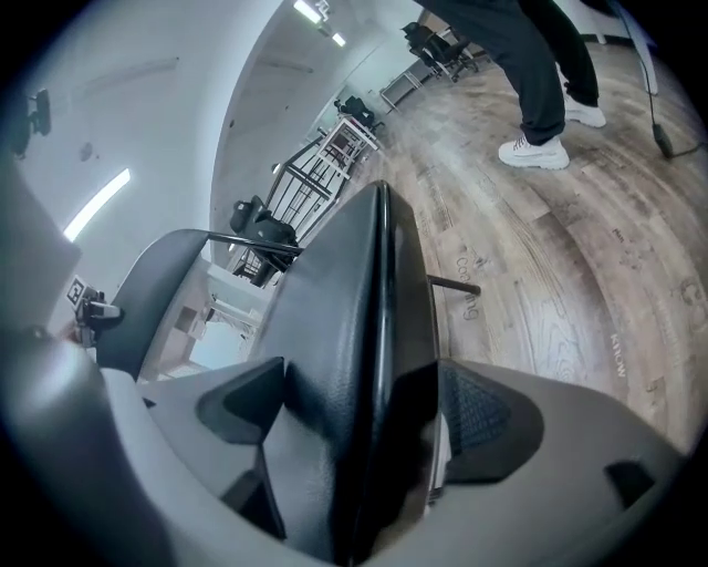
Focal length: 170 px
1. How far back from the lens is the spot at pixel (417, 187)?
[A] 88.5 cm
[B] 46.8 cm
[A] 88.5 cm
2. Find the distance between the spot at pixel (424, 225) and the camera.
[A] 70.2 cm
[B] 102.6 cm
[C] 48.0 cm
[A] 70.2 cm
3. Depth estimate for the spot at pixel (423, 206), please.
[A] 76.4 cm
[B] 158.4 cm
[A] 76.4 cm
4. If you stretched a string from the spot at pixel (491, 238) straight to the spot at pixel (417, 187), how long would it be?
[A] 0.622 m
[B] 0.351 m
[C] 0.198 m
[A] 0.622 m
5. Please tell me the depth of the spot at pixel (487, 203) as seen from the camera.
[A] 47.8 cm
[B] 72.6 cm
[A] 47.8 cm
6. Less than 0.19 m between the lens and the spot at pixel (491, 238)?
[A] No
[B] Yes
[A] No
